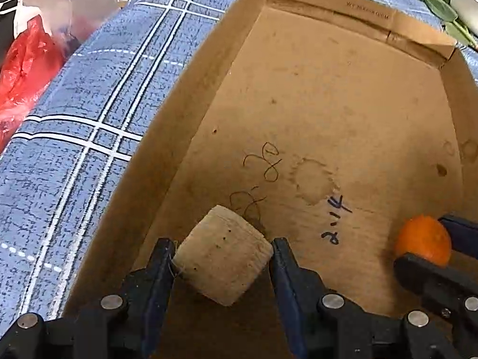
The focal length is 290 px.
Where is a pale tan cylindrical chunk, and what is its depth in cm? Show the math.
Pixel: (225, 253)
Edges: (195, 289), (248, 223)
Apparent span = sqrt((248 - 195)**2 + (289 - 223)**2) = 85 px
Actual span ~ 3.2 cm
Distance from the camera = focal length * actual span / apparent span = 290 * 3.2 / 85 = 10.9 cm
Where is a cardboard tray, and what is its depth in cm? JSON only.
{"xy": [314, 94], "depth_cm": 18.9}
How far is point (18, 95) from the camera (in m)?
0.438
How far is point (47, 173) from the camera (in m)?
0.143
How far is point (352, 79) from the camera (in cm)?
20.1
